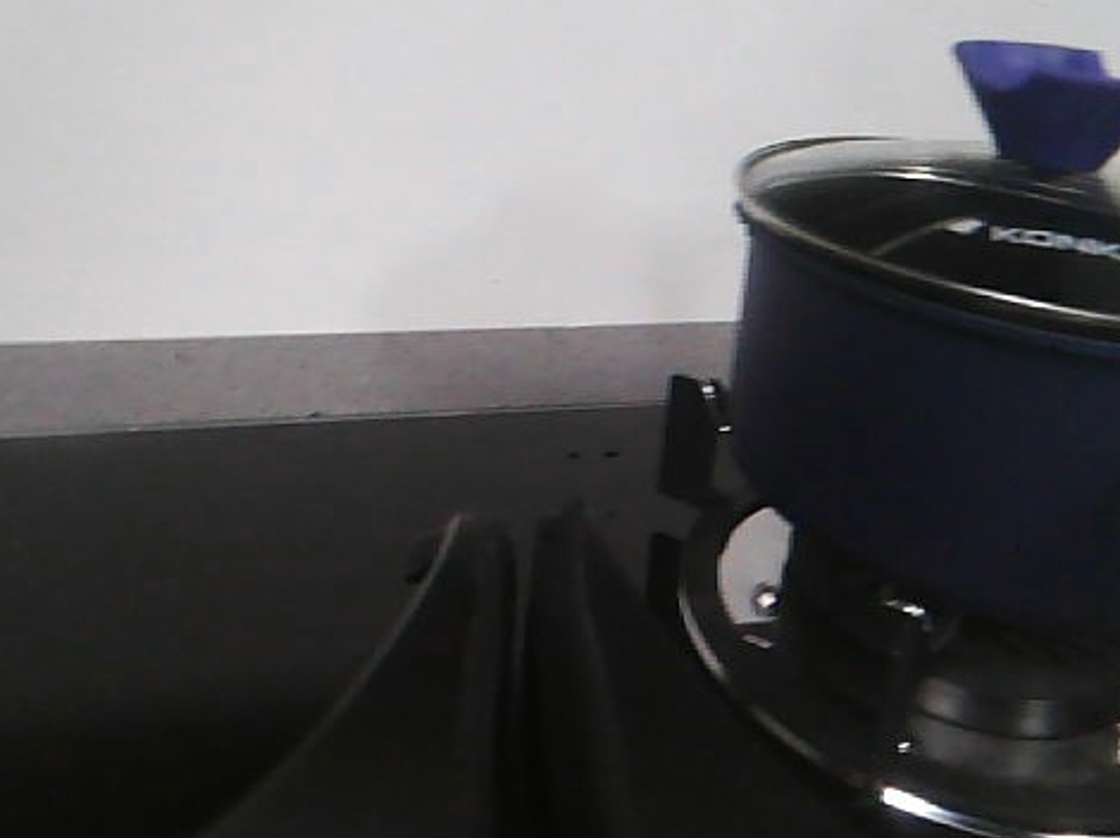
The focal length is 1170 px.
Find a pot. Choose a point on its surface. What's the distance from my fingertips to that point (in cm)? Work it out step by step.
Where the fingertips would meet: at (521, 598), depth ≈ 11.6 cm
Pot: at (1009, 372), depth ≈ 27.0 cm
Ahead = object depth - fingertip depth = 27.0 - 11.6 = 15.4 cm
Right of the fingertips ≈ 11.1 cm
Down from the fingertips ≈ -0.8 cm
Straight-line distance = √(ahead² + right² + down²) = √(15.4² + 11.1² + (-0.8)²) = 19.0 cm
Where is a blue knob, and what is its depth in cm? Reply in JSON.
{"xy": [1056, 110], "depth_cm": 30.5}
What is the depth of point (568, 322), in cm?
61.0
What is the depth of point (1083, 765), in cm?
32.0
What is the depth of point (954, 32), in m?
0.602
